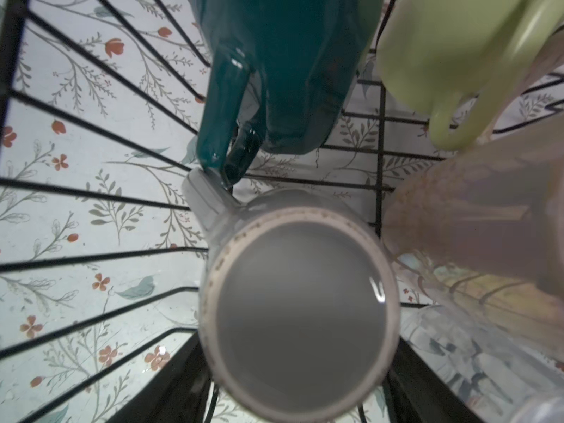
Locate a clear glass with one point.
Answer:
(473, 351)

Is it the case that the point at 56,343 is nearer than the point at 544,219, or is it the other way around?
the point at 544,219

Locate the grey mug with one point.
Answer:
(301, 304)

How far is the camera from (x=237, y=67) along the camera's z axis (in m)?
0.087

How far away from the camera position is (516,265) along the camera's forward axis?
2.68 inches

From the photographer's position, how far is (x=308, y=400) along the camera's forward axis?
2.48 inches

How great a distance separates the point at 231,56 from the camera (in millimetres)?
85

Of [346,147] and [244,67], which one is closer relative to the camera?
[244,67]

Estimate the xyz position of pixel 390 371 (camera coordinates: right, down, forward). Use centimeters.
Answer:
(3.8, 5.2, 8.1)

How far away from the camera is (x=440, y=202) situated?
0.106m

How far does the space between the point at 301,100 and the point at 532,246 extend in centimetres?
9.0

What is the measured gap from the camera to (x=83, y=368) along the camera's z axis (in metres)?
0.185

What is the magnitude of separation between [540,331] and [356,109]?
17.4 centimetres

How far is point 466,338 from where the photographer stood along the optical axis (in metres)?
0.125

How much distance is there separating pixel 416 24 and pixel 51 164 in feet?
0.889

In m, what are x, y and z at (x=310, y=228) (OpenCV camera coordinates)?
(0.008, 0.004, 0.063)

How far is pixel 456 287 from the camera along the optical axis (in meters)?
0.099

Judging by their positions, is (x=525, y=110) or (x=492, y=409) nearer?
(x=492, y=409)

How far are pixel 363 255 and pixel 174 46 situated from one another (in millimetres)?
227
